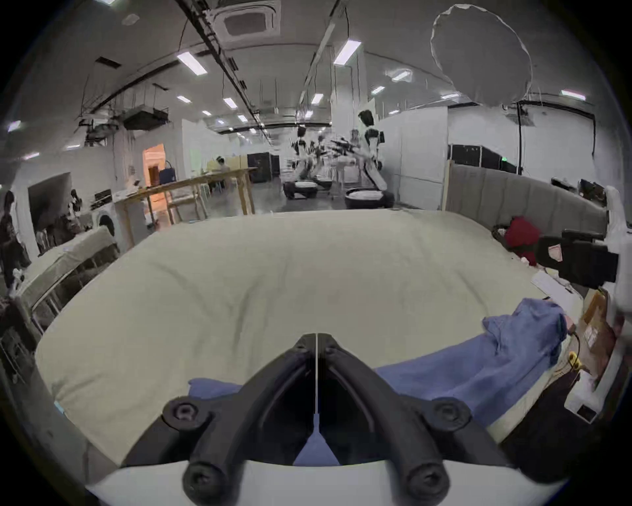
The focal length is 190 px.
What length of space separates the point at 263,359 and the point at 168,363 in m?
0.170

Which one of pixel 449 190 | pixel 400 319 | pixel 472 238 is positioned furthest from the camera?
pixel 449 190

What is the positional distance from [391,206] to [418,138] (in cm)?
134.0

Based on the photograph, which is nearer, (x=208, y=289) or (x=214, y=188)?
(x=208, y=289)

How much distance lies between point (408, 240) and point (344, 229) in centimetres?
26.0

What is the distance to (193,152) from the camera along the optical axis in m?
5.360

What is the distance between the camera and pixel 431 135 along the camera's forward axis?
2126mm

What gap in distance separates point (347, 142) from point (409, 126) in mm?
1466

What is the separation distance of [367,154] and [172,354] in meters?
2.566

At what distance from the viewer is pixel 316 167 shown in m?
4.675

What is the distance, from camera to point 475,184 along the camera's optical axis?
2.645 ft

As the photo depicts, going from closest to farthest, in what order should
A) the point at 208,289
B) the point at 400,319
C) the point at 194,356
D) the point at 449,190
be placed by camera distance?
the point at 194,356 < the point at 400,319 < the point at 208,289 < the point at 449,190

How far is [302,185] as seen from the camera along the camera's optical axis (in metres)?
3.559

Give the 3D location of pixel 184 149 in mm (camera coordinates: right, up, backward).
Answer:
(-4603, 3651, -4796)

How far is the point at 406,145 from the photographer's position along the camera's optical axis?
2.666 meters

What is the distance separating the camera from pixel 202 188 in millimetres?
5370

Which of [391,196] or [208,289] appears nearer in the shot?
[208,289]

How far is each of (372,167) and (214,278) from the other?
2533mm

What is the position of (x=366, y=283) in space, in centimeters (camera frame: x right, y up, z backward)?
(11.6, -6.9, -42.2)

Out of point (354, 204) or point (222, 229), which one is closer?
point (222, 229)

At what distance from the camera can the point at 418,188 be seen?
270.0 centimetres

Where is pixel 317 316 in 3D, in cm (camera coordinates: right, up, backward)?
(0.1, -11.5, -33.3)

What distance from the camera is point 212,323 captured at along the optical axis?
0.304m
